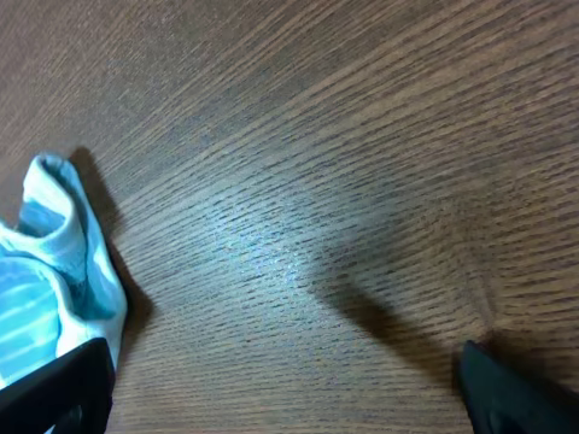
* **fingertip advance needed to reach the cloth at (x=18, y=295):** 77 millimeters.
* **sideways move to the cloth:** 131 millimeters to the left.
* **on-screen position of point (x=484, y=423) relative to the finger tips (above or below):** Below.
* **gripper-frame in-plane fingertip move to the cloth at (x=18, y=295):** 131 millimeters to the left and 39 millimeters down.
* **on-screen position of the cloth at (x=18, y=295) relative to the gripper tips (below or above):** Above.
